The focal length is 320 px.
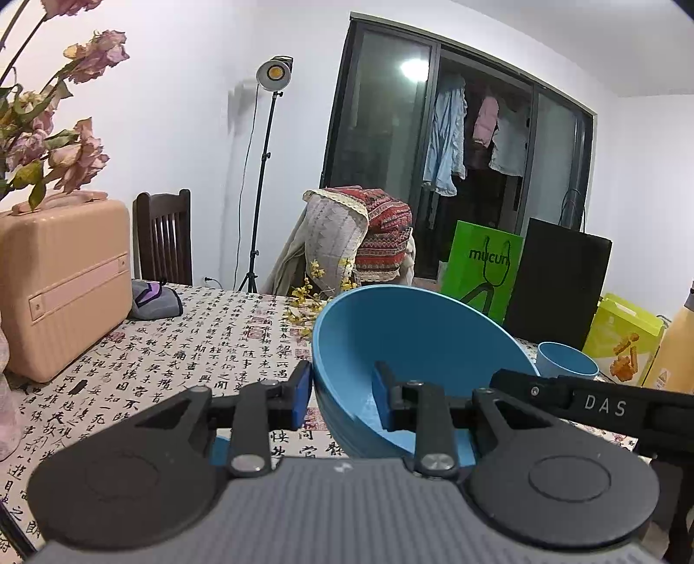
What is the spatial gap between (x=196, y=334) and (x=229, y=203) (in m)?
1.518

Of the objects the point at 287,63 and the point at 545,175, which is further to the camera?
the point at 545,175

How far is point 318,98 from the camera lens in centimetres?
184.3

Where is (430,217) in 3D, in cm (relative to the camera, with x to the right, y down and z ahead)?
(81.5, -67.7, 297.0)

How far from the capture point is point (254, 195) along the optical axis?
1.898m

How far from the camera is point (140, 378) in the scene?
1.339 feet

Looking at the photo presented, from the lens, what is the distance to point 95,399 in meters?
0.332

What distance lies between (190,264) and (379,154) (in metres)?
1.543

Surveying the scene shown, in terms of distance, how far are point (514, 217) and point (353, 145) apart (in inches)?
73.59

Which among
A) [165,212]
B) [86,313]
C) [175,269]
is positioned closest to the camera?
[86,313]

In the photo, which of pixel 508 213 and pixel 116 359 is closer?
pixel 116 359

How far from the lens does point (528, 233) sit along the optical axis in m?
0.774

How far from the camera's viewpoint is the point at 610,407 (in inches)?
3.63

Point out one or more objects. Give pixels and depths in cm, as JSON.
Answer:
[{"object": "large blue bowl", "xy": [415, 346], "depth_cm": 23.9}, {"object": "table", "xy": [195, 346], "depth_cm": 53.6}]

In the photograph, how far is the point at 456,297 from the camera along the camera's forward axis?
2.665ft

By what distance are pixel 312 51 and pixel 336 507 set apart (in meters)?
2.353

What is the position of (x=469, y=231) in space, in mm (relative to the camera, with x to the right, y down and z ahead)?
(316, -144, 775)

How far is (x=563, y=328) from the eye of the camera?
754mm
